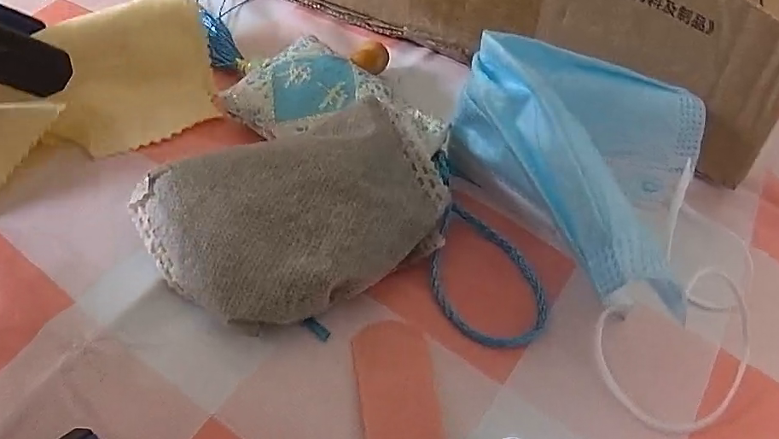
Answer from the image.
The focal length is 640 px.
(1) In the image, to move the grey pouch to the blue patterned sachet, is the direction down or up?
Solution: Up
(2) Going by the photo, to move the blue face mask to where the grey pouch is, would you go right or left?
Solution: Left
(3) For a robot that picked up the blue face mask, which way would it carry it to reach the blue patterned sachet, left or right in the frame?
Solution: Left
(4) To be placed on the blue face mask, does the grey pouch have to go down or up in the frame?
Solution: Up
